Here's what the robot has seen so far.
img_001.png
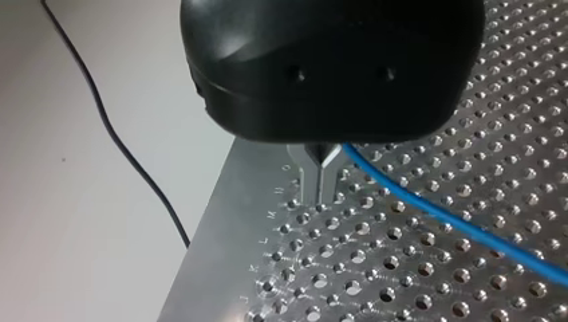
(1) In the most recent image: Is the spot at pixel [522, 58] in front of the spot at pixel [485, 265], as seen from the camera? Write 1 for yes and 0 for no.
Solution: 0
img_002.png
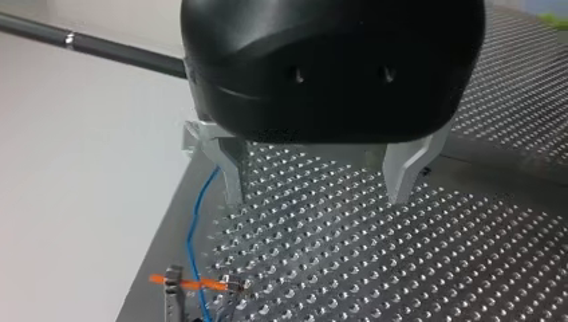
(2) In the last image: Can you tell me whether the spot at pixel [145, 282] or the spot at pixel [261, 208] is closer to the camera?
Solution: Closer: the spot at pixel [145, 282]
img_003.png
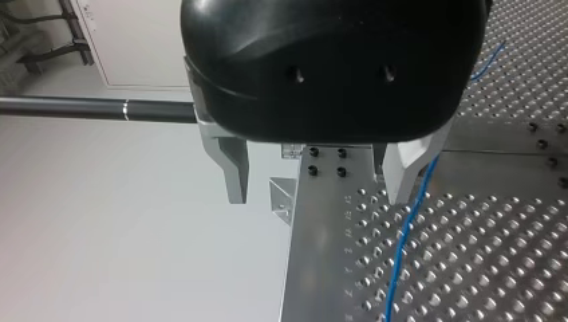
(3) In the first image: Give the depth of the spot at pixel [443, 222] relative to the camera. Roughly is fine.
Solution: It's roughly 10 inches from the lens.
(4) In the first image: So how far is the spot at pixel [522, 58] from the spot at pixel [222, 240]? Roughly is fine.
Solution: Looks like 11 inches.
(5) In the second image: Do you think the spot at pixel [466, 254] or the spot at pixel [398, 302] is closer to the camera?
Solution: That's the spot at pixel [398, 302].
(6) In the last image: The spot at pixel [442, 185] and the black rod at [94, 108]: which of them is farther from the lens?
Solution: The black rod at [94, 108] is further away.
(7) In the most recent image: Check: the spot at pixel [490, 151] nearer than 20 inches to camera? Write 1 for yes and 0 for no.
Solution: 1
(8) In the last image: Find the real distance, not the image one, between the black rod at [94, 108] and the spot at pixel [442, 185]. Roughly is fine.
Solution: It's about 19 inches.
